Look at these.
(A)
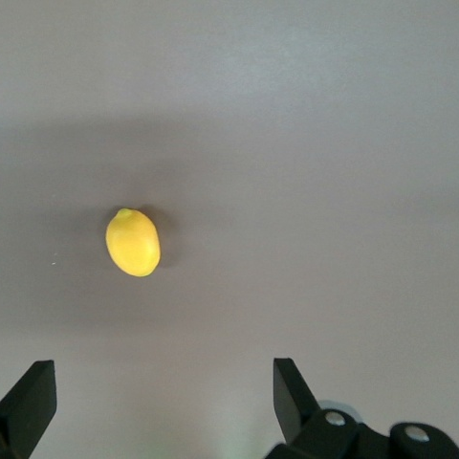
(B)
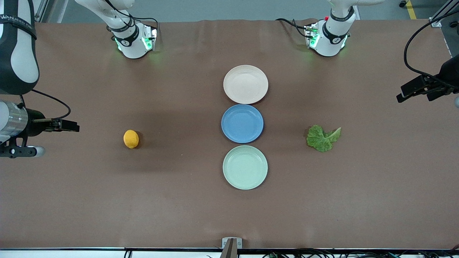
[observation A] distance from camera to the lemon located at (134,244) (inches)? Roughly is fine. roughly 18 inches
